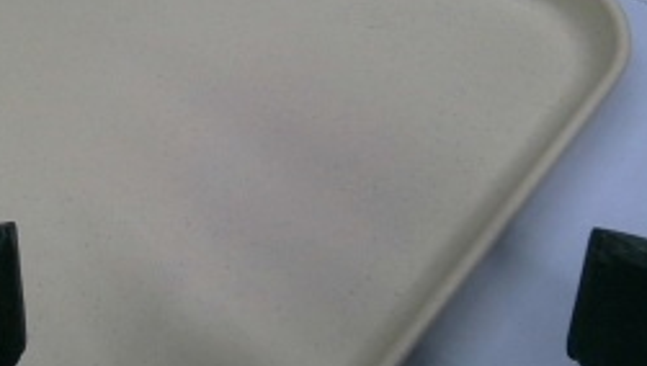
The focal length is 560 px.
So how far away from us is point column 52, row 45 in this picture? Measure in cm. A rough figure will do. Approximately 18 cm
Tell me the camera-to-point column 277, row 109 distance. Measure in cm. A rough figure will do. Approximately 16 cm
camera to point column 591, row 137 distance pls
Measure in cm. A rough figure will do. Approximately 16 cm
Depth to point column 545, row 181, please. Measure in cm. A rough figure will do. Approximately 15 cm
